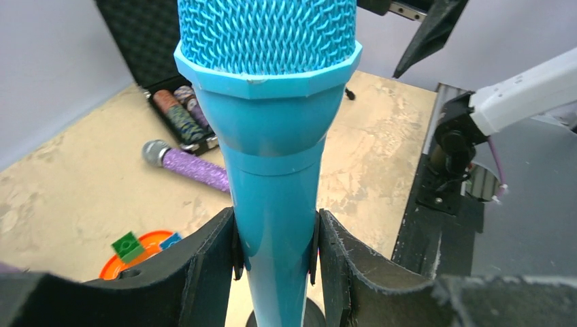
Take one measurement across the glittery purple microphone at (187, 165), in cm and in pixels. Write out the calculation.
Real size ≈ 3.9 cm
Opposite edges: (184, 175), (191, 155)
Apparent size = √((191 - 184)² + (175 - 155)²) = 21 px
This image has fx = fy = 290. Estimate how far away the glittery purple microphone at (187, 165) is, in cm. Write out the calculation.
Distance = focal length · real size / apparent size = 290 · 3.9 / 21 = 53.9 cm
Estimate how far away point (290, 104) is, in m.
0.074
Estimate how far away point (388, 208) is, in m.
0.514
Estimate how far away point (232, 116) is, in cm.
7.7
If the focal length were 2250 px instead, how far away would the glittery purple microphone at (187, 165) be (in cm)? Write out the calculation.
Distance = focal length · real size / apparent size = 2250 · 3.9 / 21 = 417.9 cm
